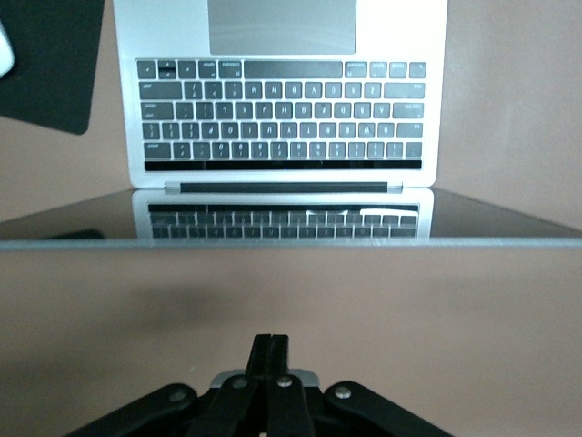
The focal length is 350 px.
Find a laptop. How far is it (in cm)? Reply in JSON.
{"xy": [304, 99], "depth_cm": 33.3}
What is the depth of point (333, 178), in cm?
34.8
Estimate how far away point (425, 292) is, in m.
0.379
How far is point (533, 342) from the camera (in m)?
0.394
